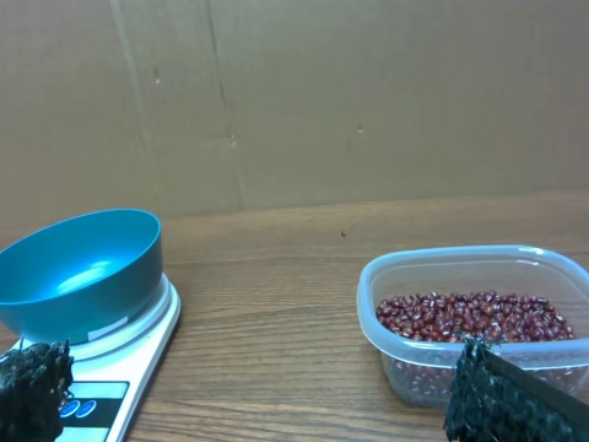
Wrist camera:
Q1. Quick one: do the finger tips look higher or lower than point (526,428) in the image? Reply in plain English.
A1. In the image, the finger tips appear higher than point (526,428).

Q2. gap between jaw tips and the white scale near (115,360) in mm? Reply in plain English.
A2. I estimate 292mm.

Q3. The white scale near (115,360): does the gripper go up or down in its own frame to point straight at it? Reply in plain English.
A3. It's down in the gripper's frame.

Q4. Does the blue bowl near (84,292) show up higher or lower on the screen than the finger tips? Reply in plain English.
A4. In the image, the blue bowl near (84,292) appears higher than the finger tips.

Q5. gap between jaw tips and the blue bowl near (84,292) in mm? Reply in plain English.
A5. I estimate 256mm.

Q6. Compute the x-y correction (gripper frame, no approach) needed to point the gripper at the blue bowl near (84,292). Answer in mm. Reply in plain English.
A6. You'd move 141mm left and 109mm down.

